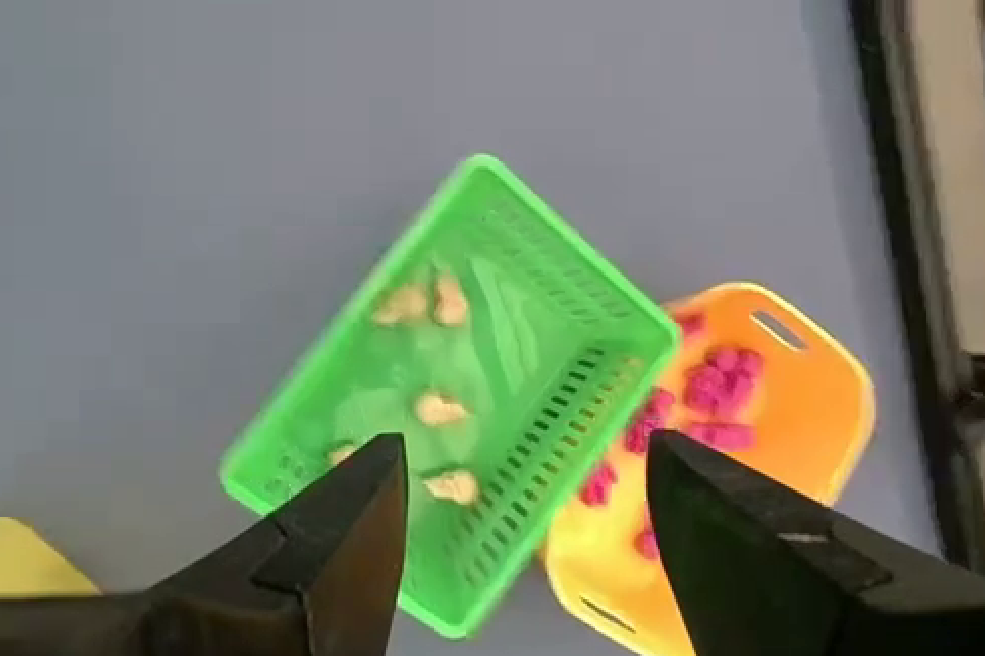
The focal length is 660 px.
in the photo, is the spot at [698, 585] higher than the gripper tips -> no
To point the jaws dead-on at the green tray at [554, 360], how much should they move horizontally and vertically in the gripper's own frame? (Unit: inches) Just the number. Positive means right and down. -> [+1.3, +2.0]
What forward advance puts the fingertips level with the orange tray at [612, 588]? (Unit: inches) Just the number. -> 6.5
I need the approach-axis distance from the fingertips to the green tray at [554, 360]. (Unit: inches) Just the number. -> 7.6
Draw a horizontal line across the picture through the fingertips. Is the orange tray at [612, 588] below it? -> yes
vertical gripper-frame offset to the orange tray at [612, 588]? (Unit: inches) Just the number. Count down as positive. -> +6.2
